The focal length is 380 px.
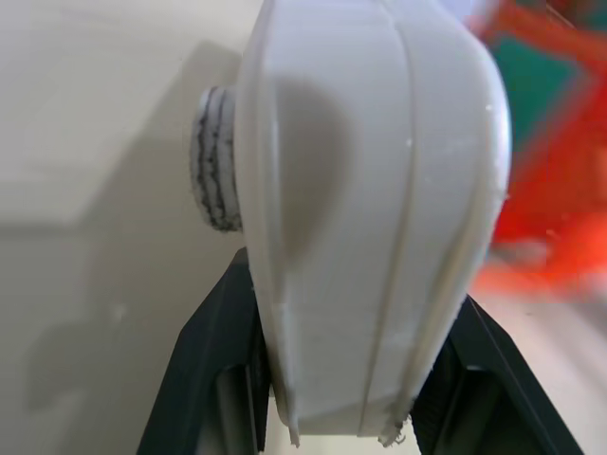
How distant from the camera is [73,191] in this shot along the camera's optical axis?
0.416 ft

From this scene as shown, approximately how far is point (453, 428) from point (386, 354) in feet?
0.066

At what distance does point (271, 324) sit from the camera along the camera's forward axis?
58mm

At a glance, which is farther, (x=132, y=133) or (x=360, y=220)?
(x=132, y=133)

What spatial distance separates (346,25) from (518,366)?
6.3 cm

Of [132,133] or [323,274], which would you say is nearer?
[323,274]

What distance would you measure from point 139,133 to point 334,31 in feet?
0.408

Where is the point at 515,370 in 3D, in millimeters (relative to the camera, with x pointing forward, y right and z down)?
(60, 35, 23)

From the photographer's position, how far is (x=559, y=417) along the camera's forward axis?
58mm

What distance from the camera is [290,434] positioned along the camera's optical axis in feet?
0.242

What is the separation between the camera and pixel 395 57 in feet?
0.188

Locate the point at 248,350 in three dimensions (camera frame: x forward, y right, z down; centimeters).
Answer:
(6.1, -0.9, 2.0)

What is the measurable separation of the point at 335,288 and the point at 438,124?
2.9 cm

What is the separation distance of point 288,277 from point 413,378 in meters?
0.028

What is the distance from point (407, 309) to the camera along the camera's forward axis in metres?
0.057

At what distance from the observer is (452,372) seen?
0.061 metres

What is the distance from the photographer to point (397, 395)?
0.065m

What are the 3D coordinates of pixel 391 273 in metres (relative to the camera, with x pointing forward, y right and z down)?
(0.055, 0.013, 0.007)

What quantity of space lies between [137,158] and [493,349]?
0.140 m

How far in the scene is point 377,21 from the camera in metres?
0.062
